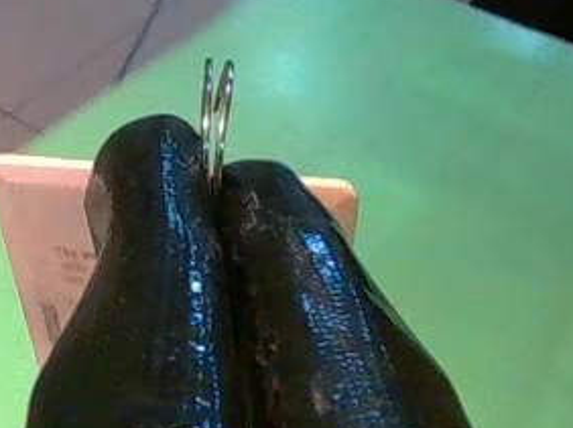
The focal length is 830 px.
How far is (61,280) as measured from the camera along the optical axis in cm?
12.5

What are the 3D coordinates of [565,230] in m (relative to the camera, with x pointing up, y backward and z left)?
(-0.006, -0.387, -0.118)

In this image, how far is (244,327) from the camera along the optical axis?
0.072 meters

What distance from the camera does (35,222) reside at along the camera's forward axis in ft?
0.377

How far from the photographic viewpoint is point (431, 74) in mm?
456

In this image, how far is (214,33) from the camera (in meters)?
0.450

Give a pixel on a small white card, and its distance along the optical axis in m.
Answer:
[27, 242], 0.120 m

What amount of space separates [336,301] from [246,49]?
0.388 metres

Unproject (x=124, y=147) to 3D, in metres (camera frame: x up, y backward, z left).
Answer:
(0.008, -0.093, 0.019)

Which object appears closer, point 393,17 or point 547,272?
point 547,272

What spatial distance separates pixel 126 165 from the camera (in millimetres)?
88

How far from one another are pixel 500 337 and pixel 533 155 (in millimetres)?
120

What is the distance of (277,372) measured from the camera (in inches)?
2.61

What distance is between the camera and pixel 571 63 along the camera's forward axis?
490 millimetres

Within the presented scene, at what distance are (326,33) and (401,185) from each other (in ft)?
0.408

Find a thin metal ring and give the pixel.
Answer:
(214, 108)

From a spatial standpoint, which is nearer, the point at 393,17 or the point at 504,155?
the point at 504,155

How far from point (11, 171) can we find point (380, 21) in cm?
40.2
